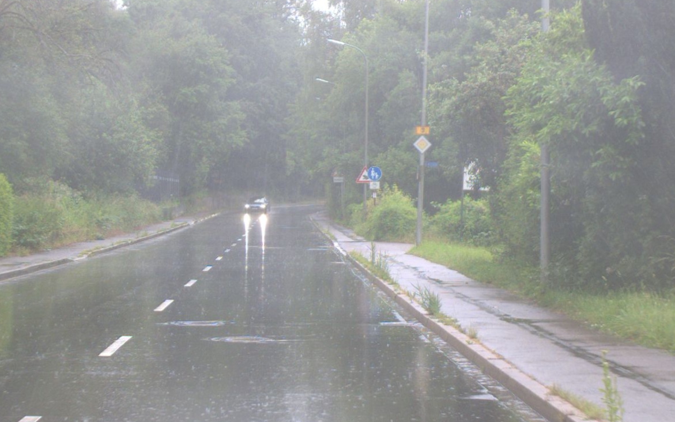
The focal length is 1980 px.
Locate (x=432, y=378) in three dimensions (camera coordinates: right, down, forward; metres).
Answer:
(2.84, 4.99, 59.32)

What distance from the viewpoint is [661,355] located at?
18.7 meters

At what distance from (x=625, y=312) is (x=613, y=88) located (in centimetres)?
354

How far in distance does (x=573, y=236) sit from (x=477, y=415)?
483 inches

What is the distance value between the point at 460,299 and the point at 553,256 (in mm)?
9714

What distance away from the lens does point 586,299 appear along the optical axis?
27.1m

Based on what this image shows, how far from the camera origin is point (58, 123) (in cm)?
6610

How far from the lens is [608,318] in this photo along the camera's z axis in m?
24.5

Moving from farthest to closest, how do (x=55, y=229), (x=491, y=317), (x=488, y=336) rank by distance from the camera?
(x=55, y=229), (x=491, y=317), (x=488, y=336)

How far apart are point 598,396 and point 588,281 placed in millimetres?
15851

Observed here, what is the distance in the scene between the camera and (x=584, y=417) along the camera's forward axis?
1366 centimetres

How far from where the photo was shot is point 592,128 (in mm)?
25948

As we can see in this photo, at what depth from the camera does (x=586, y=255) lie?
1220 inches

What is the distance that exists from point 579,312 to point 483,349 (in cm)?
622

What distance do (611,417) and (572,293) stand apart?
14.9 m

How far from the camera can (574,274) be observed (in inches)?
1183

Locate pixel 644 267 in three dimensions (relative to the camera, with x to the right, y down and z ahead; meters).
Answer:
(4.20, 0.77, 27.14)

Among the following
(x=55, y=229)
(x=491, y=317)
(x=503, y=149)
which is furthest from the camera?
(x=55, y=229)

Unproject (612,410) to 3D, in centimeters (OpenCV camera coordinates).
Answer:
(191, 137, 1377)

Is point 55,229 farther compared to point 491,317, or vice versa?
point 55,229

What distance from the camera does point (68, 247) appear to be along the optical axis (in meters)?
58.1

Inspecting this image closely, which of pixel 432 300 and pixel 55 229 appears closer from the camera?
pixel 432 300

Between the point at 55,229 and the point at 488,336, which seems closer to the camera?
the point at 488,336
